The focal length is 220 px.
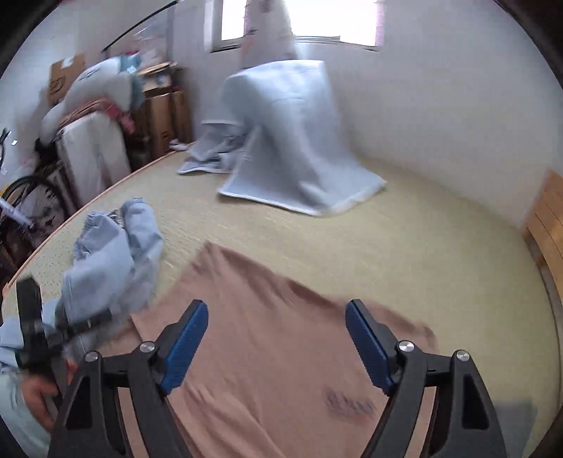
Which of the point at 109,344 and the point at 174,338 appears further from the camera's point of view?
the point at 109,344

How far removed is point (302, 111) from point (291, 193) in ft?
1.001

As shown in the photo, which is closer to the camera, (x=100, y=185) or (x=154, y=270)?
(x=154, y=270)

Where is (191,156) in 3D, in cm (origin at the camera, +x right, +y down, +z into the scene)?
(-34.4, -34.6, 77.2)

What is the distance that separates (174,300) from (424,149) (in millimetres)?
1113

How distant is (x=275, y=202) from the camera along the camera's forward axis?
556 mm

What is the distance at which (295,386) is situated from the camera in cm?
25.0

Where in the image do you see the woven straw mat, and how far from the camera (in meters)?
(422, 247), 0.462 meters

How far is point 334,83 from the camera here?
0.776m

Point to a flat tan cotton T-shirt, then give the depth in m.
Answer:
(267, 338), 0.302 m

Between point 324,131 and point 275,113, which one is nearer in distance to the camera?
point 275,113

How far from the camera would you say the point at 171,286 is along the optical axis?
1.172 feet

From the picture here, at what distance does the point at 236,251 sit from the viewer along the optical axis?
41.0 cm

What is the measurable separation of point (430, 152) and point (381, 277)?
80.6 centimetres

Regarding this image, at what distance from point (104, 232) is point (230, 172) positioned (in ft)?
1.431

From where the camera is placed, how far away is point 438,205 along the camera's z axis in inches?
24.52

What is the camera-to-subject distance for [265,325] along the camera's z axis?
1.043 feet

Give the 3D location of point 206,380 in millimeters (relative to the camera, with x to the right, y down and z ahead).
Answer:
(-100, 192, 246)

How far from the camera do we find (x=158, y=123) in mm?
1025
